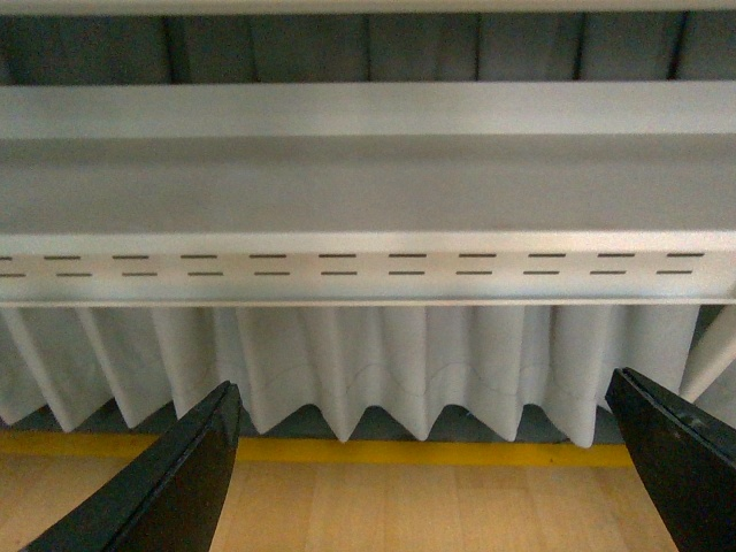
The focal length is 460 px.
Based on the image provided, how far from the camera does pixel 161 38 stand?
1.903 feet

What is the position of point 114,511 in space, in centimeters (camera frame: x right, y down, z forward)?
(-3.6, 3.3, 6.4)

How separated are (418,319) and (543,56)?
38.8 cm

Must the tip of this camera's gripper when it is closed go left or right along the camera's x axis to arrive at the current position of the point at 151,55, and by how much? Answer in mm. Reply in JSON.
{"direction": "left", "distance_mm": 296}

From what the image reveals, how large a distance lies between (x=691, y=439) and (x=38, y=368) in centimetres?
93.8

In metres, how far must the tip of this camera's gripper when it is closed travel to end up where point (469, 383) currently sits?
0.726

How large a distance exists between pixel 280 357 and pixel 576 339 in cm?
48.5

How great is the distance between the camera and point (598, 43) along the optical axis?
0.573 metres

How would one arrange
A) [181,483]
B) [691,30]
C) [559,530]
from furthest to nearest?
[559,530] → [691,30] → [181,483]

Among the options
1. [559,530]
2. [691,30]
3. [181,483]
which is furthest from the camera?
[559,530]

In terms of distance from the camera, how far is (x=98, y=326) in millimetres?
750

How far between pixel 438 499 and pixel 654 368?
1.313 ft

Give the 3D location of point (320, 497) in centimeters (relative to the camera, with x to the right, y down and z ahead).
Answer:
(-7.9, 35.4, 74.7)

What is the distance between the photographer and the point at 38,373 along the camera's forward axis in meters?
0.771

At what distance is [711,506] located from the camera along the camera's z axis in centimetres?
7.3

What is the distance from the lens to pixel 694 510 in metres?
0.077

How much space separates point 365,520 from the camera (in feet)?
2.359

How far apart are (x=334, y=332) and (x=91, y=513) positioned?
0.662 meters

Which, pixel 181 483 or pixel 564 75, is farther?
pixel 564 75

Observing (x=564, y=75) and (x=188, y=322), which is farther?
(x=188, y=322)

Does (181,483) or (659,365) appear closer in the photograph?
(181,483)

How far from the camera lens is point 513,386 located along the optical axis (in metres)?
0.757

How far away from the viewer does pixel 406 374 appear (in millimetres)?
740

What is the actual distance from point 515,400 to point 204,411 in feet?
2.415

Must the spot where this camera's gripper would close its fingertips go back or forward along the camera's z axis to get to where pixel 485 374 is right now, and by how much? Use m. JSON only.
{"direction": "forward", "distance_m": 0.674}

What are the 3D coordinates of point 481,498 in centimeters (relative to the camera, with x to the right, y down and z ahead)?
(18.4, 35.4, 74.3)

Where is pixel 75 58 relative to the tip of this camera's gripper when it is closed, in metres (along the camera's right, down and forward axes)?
(-0.405, -0.325, 0.513)
